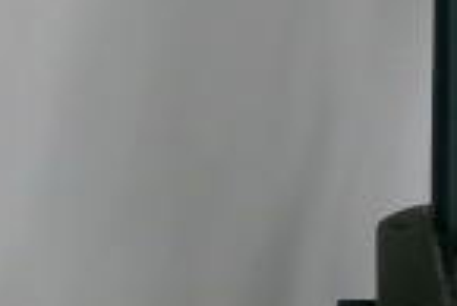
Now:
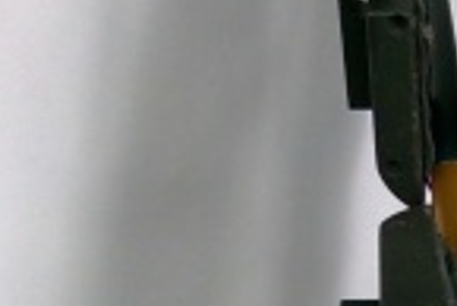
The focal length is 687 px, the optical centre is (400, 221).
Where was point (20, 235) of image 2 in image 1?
[86, 61]
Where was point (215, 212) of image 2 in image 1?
[297, 69]
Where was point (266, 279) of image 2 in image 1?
[341, 146]
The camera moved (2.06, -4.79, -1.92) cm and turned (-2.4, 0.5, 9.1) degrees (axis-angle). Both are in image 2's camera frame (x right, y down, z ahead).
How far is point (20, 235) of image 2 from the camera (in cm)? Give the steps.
Match in image 1: (86, 61)
Lens distortion: small
Corrected for the turn = (86, 61) rotated by (2.4, -0.5, -9.1) degrees = (52, 83)
Shift in y = 83 - 235 = -152 px
Pixels from centre = 83 - 221 = -138 px
Depth = (focal length * move down - pixels from centre * move ahead) / shift = (687 * (-4.79) - (-138) * (-1.92)) / (-152) = (-3290.73 - 264.96) / (-152) = -3555.69 / (-152) = 23.4 cm
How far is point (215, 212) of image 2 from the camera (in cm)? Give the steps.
Match in image 1: (297, 69)
Lens distortion: small
Corrected for the turn = (297, 69) rotated by (2.4, -0.5, -9.1) degrees = (265, 57)
Shift in y = 57 - 212 = -155 px
Pixels from centre = 57 - 221 = -164 px
Depth = (focal length * move down - pixels from centre * move ahead) / shift = (687 * (-4.79) - (-164) * (-1.92)) / (-155) = (-3290.73 - 314.88) / (-155) = -3605.61 / (-155) = 23.3 cm
